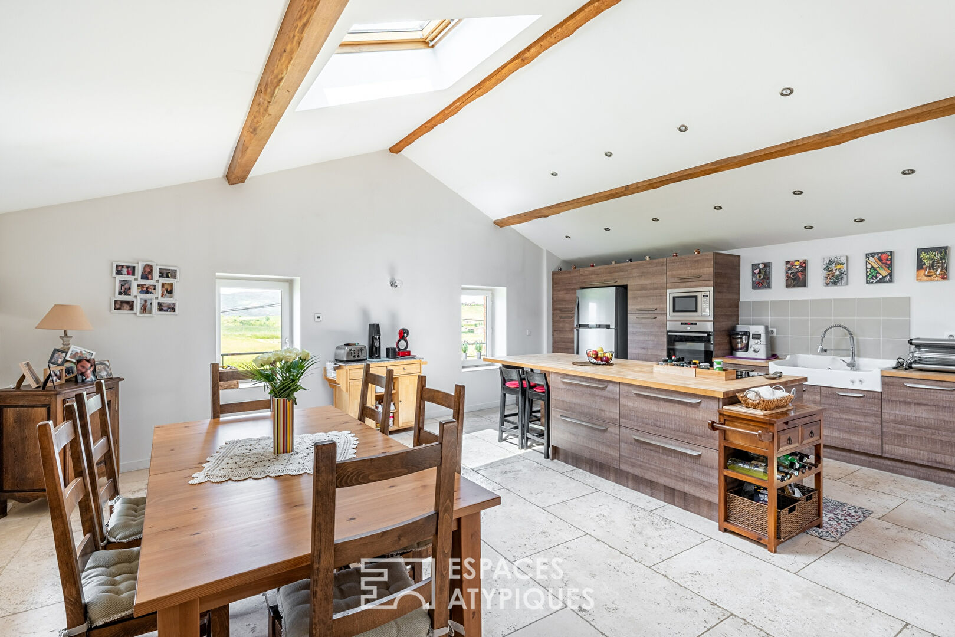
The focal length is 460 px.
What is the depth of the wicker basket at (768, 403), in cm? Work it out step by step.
Endpoints: (736, 395), (794, 396)
Physical size ≈ 30.9 cm
Size in the image = √((794 - 736)² + (396 - 395)²) = 58 px
Distance from the camera = focal length × physical size / size in the image = 460 × 30.9 / 58 = 245.1 cm
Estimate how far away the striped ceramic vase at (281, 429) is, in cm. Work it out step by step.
Endpoints: (282, 398), (282, 453)
Physical size ≈ 22.1 cm
Size in the image = 453 - 398 = 55 px
Distance from the camera = focal length × physical size / size in the image = 460 × 22.1 / 55 = 184.8 cm
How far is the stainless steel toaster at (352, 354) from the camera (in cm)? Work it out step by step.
Endpoints: (334, 352), (367, 352)
Physical size ≈ 33.2 cm
Size in the image = 367 - 334 = 33 px
Distance from the camera = focal length × physical size / size in the image = 460 × 33.2 / 33 = 462.8 cm
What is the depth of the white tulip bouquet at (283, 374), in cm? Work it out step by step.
Endpoints: (240, 366), (313, 366)
Physical size ≈ 29.6 cm
Size in the image = 313 - 240 = 73 px
Distance from the camera = focal length × physical size / size in the image = 460 × 29.6 / 73 = 186.5 cm
